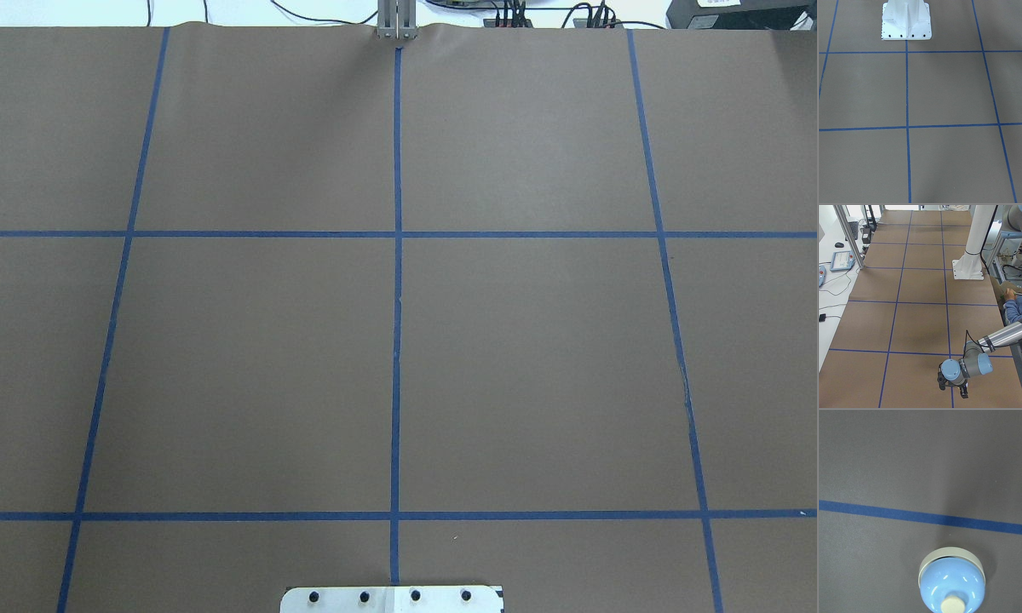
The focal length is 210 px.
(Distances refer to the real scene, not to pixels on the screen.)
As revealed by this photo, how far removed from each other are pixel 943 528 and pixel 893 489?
0.05m

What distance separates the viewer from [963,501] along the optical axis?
6.49 inches

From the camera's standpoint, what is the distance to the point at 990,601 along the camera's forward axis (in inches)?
7.66

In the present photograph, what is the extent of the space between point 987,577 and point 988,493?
3.17 inches

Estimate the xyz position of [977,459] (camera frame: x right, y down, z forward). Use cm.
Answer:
(4.3, -3.9, 15.2)

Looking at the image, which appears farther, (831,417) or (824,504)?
(824,504)

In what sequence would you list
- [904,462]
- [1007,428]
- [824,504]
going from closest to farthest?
[1007,428]
[904,462]
[824,504]

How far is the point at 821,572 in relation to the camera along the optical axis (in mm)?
214

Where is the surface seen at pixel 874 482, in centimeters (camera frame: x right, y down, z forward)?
(-3.7, -2.3, 17.2)

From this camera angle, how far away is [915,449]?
15.8cm

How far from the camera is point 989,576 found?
0.18 meters

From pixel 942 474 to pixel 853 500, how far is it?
78 millimetres

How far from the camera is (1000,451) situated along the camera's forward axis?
0.482 feet

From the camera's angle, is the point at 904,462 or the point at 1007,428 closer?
the point at 1007,428

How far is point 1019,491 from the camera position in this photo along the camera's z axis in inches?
6.07

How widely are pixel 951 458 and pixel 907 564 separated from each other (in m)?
0.10

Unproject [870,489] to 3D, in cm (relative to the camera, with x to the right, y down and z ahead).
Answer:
(-4.1, -1.8, 17.5)

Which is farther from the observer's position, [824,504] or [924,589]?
[824,504]

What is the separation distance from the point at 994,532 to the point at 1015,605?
8.3 centimetres

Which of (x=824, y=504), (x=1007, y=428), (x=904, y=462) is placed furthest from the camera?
(x=824, y=504)

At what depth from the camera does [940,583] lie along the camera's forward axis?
0.518ft

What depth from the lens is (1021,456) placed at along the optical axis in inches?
5.72

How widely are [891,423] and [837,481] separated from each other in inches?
2.58
